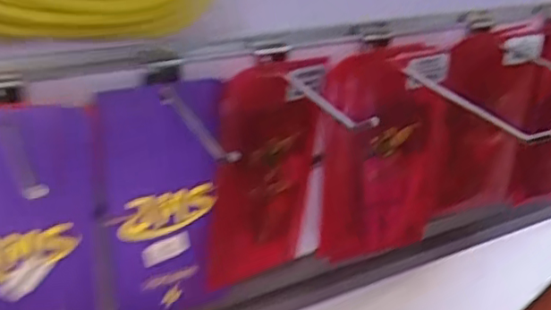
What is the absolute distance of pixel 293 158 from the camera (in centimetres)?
40.1

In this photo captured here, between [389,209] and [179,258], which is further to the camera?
[389,209]

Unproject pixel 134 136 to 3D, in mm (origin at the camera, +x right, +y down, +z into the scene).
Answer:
(-81, -11, 334)

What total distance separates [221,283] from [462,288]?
15.40 inches

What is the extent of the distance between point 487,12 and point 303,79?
0.632 ft

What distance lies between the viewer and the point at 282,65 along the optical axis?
36.4cm

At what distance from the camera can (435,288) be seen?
2.212 ft

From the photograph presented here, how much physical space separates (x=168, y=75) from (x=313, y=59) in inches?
3.80

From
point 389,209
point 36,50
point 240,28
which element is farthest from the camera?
point 389,209

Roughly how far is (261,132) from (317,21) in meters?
0.11

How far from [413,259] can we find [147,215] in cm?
31.1

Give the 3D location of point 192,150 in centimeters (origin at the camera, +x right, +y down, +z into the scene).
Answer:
(-5.1, -0.2, 36.1)

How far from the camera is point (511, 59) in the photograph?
457 mm

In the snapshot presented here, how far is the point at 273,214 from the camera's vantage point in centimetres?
41.4

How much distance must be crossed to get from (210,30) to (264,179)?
0.11m

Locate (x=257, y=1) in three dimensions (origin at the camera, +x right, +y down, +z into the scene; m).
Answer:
(-0.011, -0.090, 0.342)

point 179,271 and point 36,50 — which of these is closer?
point 36,50

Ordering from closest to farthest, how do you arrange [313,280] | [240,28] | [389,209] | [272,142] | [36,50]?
[36,50]
[240,28]
[272,142]
[389,209]
[313,280]

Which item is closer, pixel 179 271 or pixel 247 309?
pixel 179 271

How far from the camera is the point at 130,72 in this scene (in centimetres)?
33.3

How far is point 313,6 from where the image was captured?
415 mm

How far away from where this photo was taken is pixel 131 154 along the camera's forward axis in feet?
1.12

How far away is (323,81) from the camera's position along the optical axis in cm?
39.3
